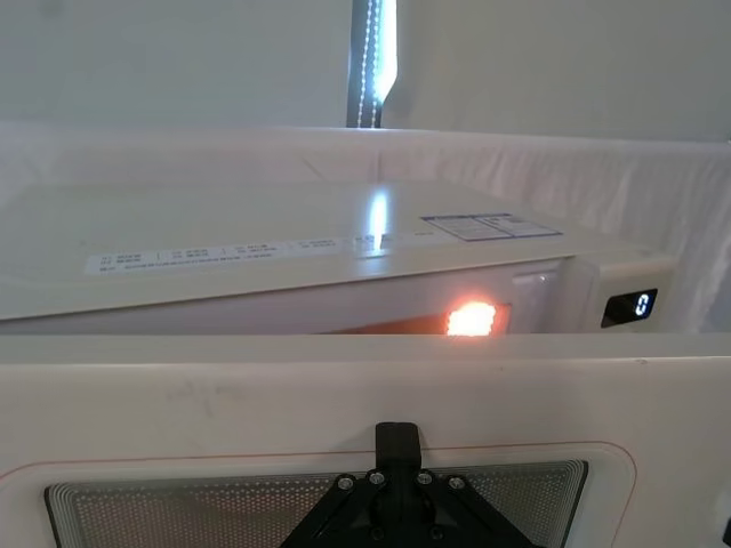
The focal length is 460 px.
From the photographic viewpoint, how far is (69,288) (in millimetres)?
196

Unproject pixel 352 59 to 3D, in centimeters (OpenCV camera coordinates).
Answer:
(-2.8, -35.2, 74.1)

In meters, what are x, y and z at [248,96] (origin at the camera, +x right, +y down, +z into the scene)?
(-0.182, -0.267, 0.680)

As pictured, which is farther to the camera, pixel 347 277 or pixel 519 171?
pixel 519 171

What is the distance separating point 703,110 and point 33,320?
151.5 centimetres

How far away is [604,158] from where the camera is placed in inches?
30.24

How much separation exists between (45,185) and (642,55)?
1.185 metres

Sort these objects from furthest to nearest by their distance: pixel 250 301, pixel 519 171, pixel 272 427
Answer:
1. pixel 519 171
2. pixel 250 301
3. pixel 272 427

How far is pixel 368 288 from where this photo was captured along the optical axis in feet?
0.765

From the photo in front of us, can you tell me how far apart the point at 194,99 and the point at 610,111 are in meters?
0.906

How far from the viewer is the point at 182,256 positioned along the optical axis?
0.246m

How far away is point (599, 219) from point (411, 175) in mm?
421

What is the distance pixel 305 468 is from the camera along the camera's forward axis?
170 millimetres

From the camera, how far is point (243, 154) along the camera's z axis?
487 mm

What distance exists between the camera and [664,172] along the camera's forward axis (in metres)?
0.857

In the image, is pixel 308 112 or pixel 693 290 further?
pixel 693 290

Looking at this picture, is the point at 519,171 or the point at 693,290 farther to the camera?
the point at 693,290

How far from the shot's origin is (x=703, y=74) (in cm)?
114.4

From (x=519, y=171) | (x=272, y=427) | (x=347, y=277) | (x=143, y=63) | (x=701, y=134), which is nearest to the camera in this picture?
(x=272, y=427)

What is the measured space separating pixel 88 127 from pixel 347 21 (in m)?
0.454

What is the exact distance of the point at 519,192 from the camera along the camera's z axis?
69.7 cm

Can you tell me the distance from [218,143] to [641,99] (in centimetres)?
104.1

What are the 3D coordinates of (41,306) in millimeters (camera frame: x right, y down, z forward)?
(-130, 13, 178)
